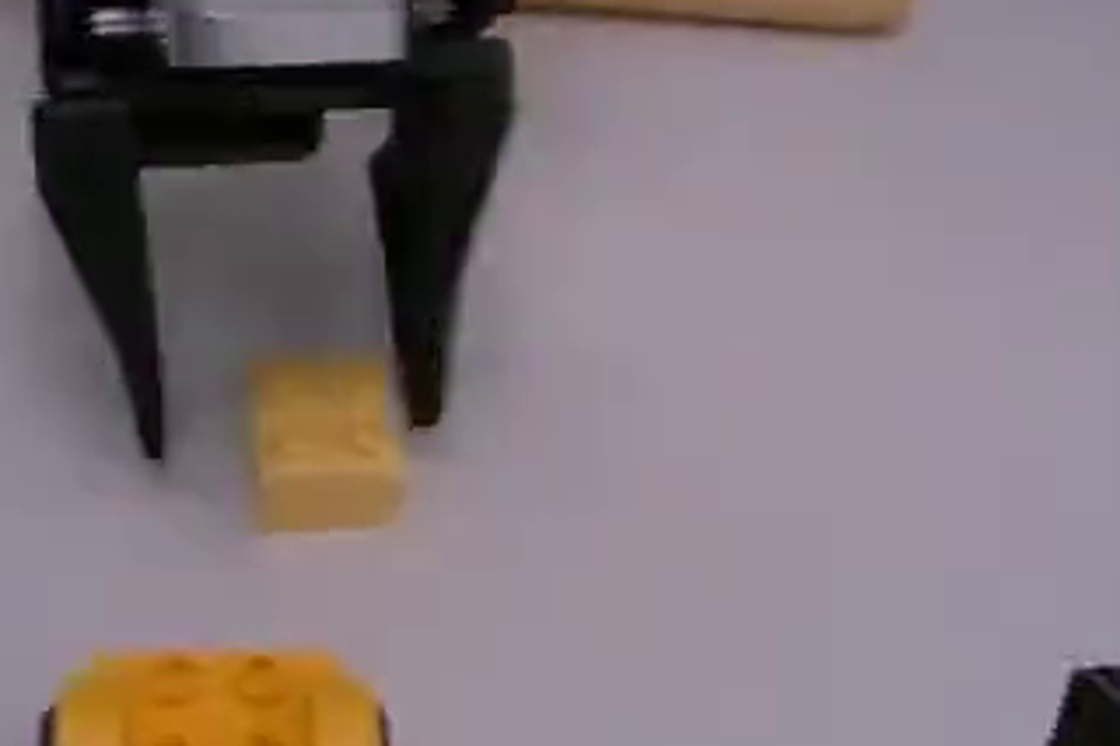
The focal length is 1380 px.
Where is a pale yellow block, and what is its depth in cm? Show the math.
Location: (327, 418)
Opposite edges: (324, 358), (332, 526)
Size in pixels = sqrt((332 - 324)^2 + (526 - 358)^2) = 168 px
Real size ≈ 3.8 cm
Distance from the camera = focal length * real size / size in pixels = 1380 * 3.8 / 168 = 31.2 cm
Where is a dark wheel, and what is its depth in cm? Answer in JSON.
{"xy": [47, 733], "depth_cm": 24.0}
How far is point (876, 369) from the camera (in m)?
0.37
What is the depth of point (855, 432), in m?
0.35
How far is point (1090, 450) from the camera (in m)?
0.36
